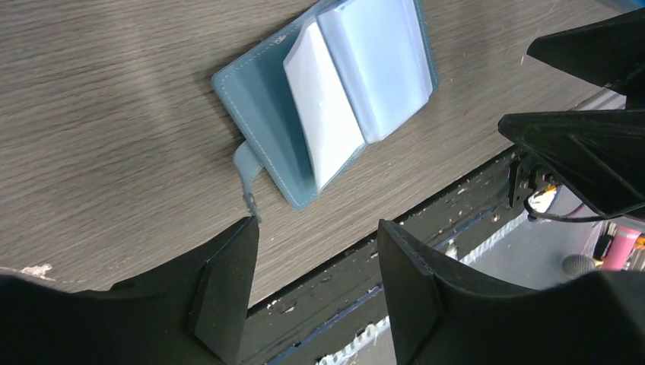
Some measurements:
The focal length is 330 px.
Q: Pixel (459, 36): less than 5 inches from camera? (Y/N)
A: N.
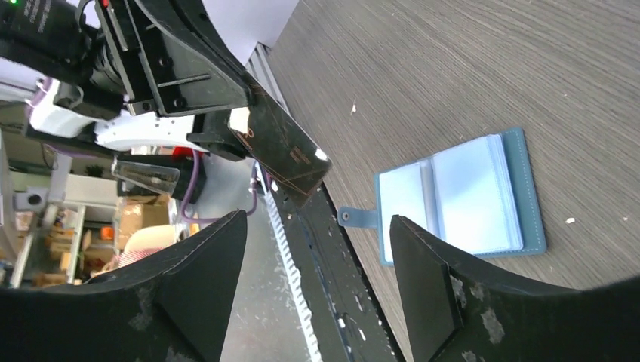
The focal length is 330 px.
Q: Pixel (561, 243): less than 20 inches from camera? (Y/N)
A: Y.
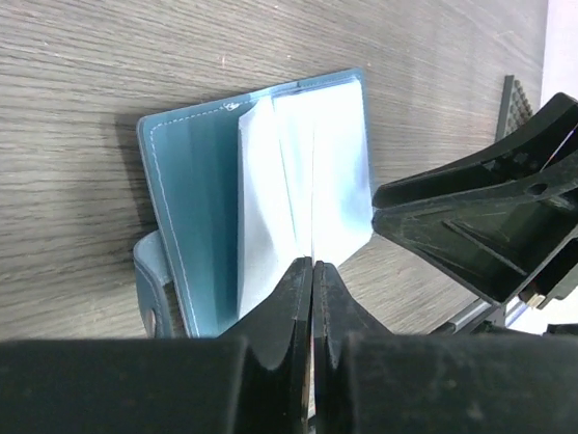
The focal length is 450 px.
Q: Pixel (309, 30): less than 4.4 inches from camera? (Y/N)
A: N.
